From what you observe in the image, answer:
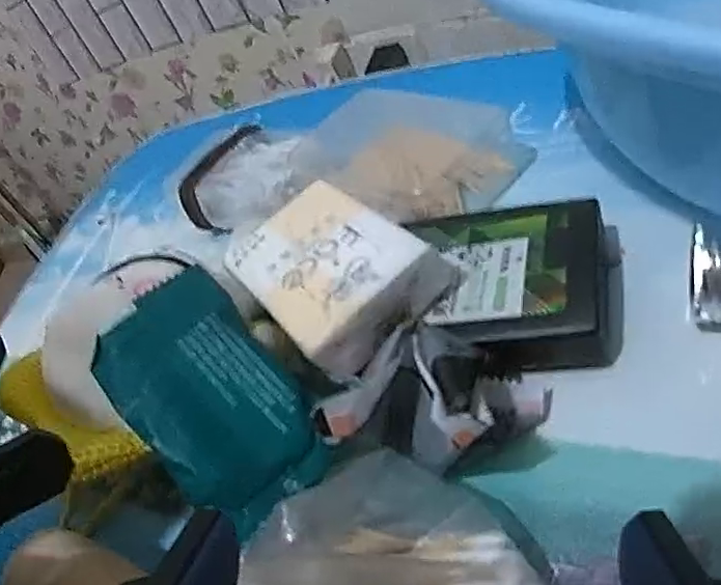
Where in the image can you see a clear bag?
(417,572)

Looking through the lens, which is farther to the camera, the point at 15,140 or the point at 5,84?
the point at 15,140

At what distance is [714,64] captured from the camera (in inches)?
4.49

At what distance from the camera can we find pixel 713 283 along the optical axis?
15.8 cm

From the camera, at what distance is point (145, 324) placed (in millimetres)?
193

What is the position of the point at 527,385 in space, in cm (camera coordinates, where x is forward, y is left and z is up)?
(18.9, -5.1, -2.8)

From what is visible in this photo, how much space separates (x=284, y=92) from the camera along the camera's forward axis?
40.28 inches

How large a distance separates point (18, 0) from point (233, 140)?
103.7 centimetres

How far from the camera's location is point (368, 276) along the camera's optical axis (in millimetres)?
184

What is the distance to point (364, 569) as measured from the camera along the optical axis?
145mm

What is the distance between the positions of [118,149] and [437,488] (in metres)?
1.304

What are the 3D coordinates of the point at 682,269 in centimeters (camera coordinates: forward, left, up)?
(19.4, -10.7, 0.9)

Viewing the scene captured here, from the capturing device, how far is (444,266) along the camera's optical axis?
0.192 meters

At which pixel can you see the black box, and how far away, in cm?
[531,281], 18.5 cm

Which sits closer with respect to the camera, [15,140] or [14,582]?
[14,582]

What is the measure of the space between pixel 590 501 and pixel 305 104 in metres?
0.311

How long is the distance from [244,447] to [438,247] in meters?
0.093

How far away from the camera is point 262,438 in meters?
0.175
